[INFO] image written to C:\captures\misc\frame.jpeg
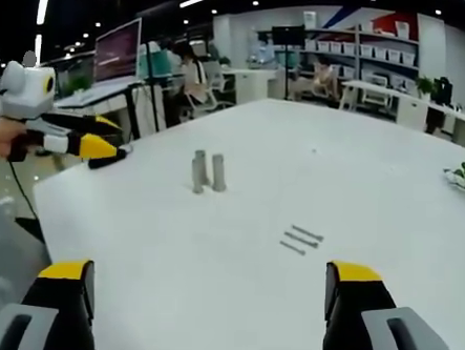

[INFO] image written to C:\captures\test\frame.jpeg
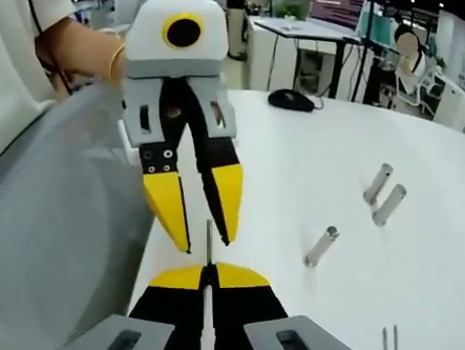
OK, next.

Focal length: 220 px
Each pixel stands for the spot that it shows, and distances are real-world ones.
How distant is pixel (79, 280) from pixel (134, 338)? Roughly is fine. About 0.19m
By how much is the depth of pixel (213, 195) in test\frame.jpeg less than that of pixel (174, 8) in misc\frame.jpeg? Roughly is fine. 1.40m
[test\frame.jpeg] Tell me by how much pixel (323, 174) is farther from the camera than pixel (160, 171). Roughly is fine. About 0.21m
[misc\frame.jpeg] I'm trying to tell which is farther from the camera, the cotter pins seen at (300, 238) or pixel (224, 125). Pixel (224, 125)
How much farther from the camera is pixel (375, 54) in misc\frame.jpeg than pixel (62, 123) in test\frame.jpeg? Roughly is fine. 3.42m
